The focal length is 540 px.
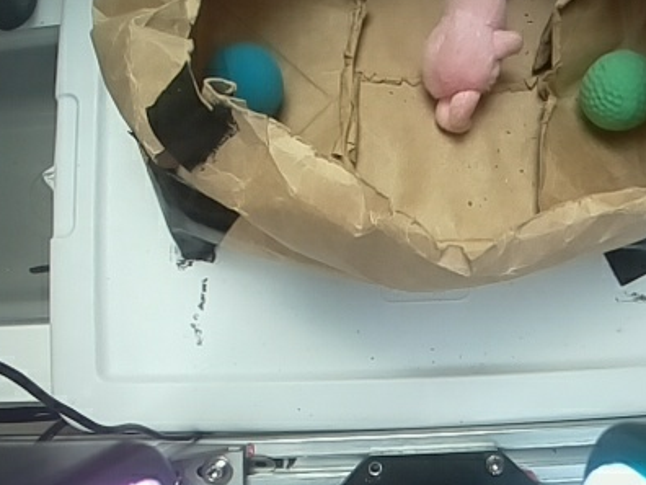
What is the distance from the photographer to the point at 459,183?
297mm

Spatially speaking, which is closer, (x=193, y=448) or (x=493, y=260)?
(x=493, y=260)

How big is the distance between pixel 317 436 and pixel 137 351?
11.0 cm

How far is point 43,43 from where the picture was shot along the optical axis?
0.350 metres

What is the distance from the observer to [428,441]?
0.897 ft

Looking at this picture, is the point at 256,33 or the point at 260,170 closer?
the point at 260,170

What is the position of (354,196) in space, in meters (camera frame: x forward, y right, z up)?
(0.172, 0.010, 0.015)

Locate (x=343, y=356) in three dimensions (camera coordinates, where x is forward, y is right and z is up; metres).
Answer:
(0.287, 0.010, -0.061)

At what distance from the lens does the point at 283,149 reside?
17.7 centimetres

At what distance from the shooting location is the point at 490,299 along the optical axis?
11.17 inches

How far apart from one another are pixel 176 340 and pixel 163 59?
0.159m

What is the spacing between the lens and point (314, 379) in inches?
11.27

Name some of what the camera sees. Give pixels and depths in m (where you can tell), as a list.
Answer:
- green ball [620,88]: 0.260 m
- pink toy [470,41]: 0.271 m
- blue ball [248,77]
- paper bag [410,235]: 0.164 m

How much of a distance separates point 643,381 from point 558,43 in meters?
0.184

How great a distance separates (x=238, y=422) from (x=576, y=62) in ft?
0.879

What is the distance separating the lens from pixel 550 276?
0.282m

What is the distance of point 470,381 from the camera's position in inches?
10.90
